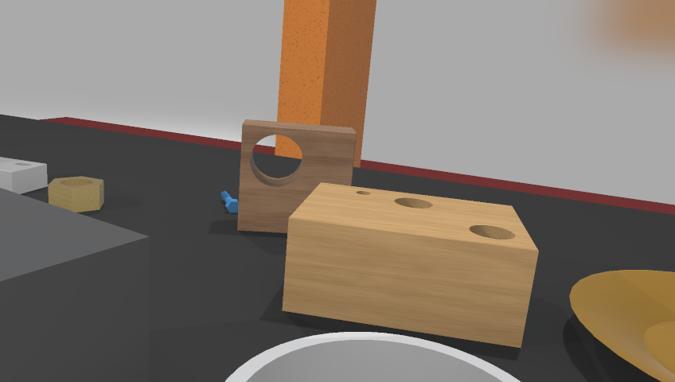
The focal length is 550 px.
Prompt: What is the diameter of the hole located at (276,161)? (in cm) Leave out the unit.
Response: 3.4

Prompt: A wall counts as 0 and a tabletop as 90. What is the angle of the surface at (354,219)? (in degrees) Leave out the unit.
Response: 90

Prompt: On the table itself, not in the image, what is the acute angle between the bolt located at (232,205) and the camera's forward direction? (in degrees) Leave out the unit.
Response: 24

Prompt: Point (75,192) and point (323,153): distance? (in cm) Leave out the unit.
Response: 16.8

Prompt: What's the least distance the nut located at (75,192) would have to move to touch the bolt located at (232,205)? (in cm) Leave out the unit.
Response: 8.4

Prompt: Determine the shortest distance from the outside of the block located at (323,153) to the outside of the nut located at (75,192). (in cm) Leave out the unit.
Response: 9.7

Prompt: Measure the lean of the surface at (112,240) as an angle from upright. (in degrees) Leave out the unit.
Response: 90

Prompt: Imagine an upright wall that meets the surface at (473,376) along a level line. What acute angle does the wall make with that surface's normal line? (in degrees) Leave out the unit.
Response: 90

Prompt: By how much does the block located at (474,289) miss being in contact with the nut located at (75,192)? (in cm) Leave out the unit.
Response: 16.1

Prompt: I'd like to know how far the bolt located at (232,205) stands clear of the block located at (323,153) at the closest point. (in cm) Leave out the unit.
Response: 1.5

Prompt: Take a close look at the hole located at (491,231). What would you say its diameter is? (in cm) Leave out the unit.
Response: 2.1

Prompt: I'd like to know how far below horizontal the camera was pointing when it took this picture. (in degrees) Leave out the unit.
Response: 14

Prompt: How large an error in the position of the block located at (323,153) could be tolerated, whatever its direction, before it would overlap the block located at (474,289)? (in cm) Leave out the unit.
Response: 4.0

